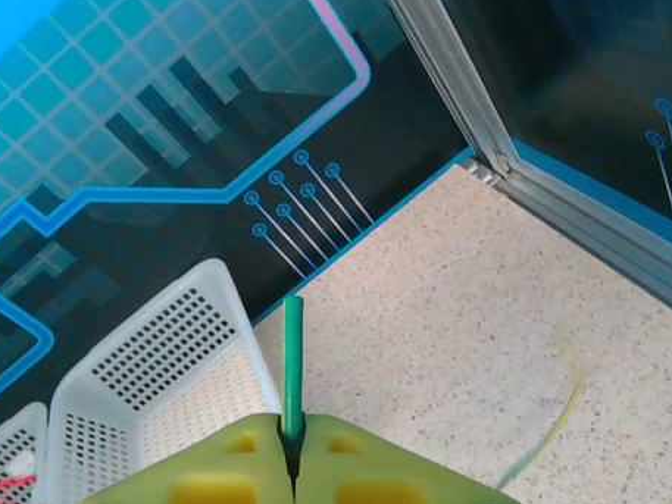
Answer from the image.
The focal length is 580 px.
Taking the spot at pixel <363, 406> as the reference, the spot at pixel <552, 187> is farther away by 9 centimeters.
distance from the spot at pixel <278, 124> to the spot at pixel <363, 290> is roughly 20 centimeters
The photo places the spot at pixel <363, 290> at a depth of 64 centimeters.
In this image, the depth of the spot at pixel <278, 124> is roughly 62 centimeters.
Between the spot at pixel <577, 63> and the spot at pixel <315, 84>, the one more in the foreground is the spot at pixel <577, 63>.
The spot at pixel <315, 84> and the spot at pixel <577, 63> are 26 centimeters apart.
distance from the spot at pixel <480, 369> to the spot at pixel <363, 406> is roughly 11 centimeters
